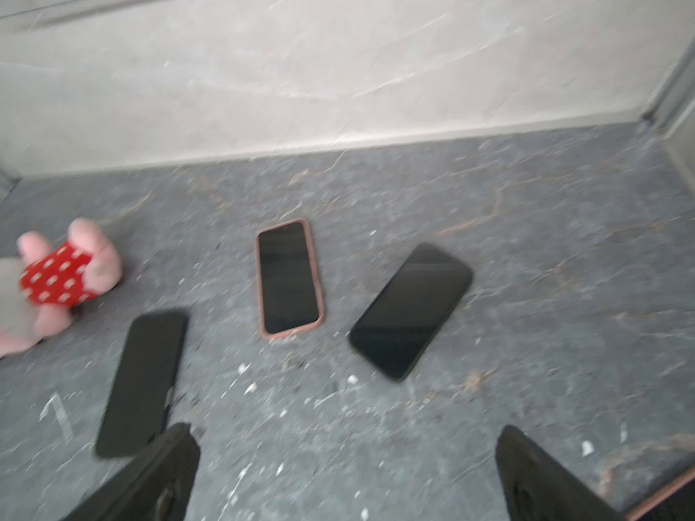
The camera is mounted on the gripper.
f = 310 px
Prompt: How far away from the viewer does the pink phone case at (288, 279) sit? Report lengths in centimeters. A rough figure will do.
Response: 38 centimeters, roughly.

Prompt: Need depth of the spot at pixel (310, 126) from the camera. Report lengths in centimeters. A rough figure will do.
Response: I'd estimate 50 centimeters.

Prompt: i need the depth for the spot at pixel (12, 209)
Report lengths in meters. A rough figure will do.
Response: Roughly 0.58 meters from the viewpoint.

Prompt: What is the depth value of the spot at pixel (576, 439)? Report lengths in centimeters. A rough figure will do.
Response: Roughly 26 centimeters from the viewpoint.

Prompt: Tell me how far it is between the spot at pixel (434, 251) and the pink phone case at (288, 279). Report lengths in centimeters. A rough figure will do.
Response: Straight line: 18 centimeters.

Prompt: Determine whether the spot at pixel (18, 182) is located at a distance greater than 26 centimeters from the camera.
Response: yep

